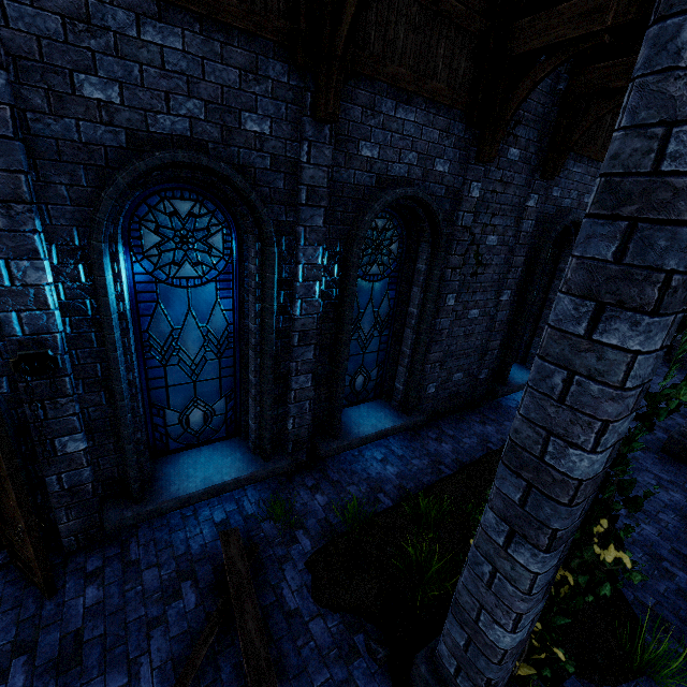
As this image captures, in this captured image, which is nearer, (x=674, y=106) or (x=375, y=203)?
(x=674, y=106)

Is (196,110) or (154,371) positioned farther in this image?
(154,371)

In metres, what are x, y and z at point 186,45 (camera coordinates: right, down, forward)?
(-1.49, -2.81, 3.25)

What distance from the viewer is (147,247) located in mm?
4008

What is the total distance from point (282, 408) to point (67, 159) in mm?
3881

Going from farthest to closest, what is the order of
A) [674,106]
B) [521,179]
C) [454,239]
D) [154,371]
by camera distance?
[521,179] > [454,239] > [154,371] > [674,106]

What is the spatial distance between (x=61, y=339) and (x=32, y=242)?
97 centimetres

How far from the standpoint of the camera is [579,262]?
1.82 m

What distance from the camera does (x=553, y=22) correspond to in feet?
14.5

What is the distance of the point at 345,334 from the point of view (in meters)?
5.27

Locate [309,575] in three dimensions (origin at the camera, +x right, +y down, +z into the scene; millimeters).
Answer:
(-431, 2960, 4375)

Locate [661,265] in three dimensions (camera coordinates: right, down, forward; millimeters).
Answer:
(1437, -351, 1551)

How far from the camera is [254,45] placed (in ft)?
11.6

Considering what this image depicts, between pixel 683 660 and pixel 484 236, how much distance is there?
20.9 feet

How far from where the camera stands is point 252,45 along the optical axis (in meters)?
3.53

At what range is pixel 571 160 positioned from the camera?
7191 mm

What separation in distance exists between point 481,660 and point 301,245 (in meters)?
4.51

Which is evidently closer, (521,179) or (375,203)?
(375,203)

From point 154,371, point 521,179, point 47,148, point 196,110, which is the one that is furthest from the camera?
point 521,179

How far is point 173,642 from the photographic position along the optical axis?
141 inches

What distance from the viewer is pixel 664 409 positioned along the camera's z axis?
1987mm

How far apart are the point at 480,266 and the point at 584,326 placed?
5408mm

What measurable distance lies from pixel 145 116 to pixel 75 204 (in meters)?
1.06
